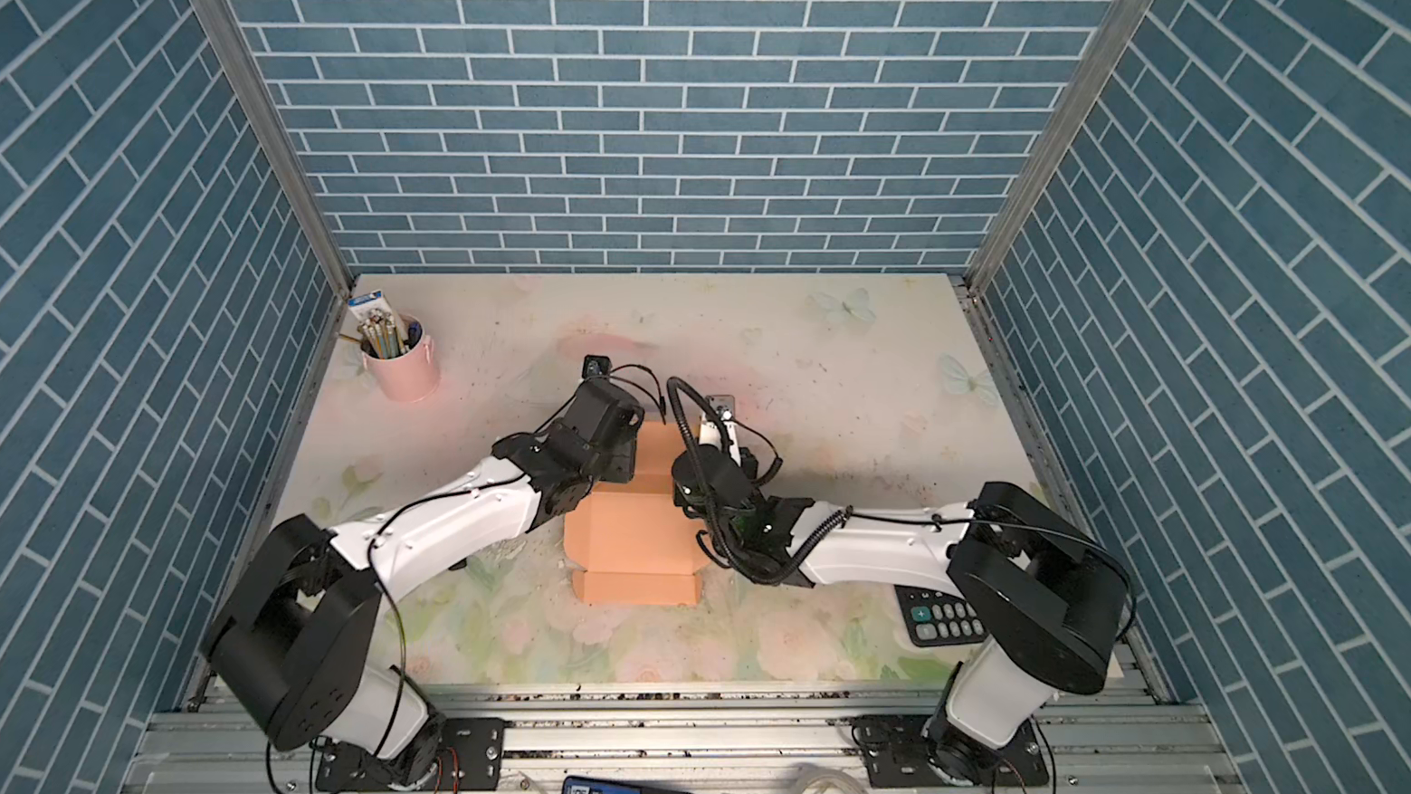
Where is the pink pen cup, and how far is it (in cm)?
(414, 375), 104.2 cm
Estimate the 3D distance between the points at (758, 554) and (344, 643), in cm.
39.0
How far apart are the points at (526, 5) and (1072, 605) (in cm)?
88.2
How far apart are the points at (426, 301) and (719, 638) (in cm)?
76.5
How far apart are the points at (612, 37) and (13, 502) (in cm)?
83.8
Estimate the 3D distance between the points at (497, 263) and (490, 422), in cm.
33.9
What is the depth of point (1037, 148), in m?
1.055
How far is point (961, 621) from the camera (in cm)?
83.3
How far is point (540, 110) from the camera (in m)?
1.005
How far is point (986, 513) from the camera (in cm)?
51.7
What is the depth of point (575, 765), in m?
0.750
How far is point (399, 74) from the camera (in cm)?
95.8
